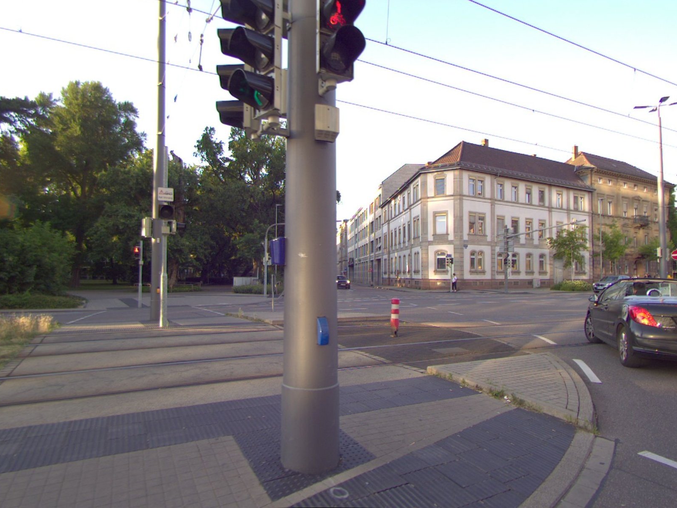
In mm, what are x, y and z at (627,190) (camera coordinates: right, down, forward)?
(40814, -8650, 59916)

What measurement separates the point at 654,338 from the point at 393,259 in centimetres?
5323

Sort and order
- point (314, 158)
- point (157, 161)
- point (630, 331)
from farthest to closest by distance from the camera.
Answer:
1. point (157, 161)
2. point (630, 331)
3. point (314, 158)

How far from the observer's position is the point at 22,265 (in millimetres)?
20445

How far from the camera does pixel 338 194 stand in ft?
159

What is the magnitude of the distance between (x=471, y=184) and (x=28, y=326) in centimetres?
4092

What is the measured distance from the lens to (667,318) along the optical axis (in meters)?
5.91

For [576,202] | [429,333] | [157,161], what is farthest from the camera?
[576,202]

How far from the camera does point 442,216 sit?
4352cm

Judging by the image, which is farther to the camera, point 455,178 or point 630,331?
point 455,178

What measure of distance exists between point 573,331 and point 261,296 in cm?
1969

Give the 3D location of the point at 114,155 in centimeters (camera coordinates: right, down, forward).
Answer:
(-2261, -959, 4170)

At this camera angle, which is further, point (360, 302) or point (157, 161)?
point (360, 302)

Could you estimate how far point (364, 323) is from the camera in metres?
11.0

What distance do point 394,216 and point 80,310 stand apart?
4562 centimetres

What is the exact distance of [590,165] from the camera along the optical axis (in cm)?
5461

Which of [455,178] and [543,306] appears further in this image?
[455,178]

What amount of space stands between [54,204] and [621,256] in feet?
229

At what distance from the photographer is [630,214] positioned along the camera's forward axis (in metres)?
59.8

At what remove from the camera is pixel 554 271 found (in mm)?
51589

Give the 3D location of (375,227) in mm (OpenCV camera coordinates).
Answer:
(6351, -4429, 71806)

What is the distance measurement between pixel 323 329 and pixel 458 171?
36589 mm

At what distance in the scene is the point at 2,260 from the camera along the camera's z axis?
791 inches
